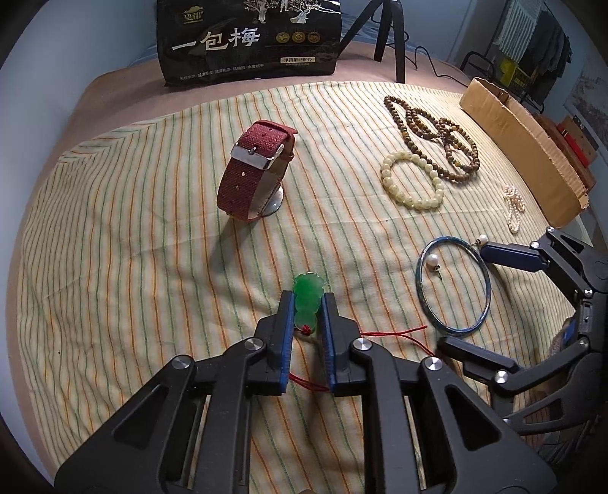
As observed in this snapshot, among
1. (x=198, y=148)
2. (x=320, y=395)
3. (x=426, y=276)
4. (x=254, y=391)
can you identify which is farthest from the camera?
(x=198, y=148)

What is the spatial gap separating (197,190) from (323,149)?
0.10m

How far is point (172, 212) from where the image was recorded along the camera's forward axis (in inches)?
5.27

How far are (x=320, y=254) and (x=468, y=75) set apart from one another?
8.576 ft

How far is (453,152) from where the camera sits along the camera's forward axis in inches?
8.07

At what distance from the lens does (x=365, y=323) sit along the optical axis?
0.388 ft

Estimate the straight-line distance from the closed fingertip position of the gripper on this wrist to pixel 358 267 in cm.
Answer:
3.7

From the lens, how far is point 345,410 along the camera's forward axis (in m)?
0.10

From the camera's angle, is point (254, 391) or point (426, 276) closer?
point (254, 391)

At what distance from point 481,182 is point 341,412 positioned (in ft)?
0.79

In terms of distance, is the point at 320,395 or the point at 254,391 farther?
the point at 320,395

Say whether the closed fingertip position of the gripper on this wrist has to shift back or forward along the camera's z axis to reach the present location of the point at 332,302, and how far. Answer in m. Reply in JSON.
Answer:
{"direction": "back", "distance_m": 0.021}

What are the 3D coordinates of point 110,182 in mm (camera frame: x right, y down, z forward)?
(-159, -47, 138)

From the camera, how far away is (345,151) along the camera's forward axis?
17.8 centimetres

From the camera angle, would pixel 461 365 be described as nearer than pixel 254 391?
No

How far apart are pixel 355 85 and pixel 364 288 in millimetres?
249

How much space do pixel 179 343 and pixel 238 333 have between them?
3.3cm

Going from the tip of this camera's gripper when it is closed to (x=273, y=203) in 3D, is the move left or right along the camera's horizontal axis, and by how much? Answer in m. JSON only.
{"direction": "left", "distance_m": 0.020}

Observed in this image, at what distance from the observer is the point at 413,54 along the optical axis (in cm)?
42.7

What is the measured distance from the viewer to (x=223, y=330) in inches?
4.24

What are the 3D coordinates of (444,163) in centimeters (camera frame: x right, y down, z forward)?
(13.6, -7.5, 19.0)

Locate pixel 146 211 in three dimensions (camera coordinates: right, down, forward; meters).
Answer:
(-0.107, -0.019, 0.132)

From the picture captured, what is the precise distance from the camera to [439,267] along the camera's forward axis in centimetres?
13.6

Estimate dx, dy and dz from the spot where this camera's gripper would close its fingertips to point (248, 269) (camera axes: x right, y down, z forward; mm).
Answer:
(-30, -19, -6)

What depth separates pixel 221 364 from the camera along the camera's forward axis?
0.216 feet

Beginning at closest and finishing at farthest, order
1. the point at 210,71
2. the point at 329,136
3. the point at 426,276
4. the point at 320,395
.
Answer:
1. the point at 320,395
2. the point at 426,276
3. the point at 329,136
4. the point at 210,71

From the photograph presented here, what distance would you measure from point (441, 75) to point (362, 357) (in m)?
0.59
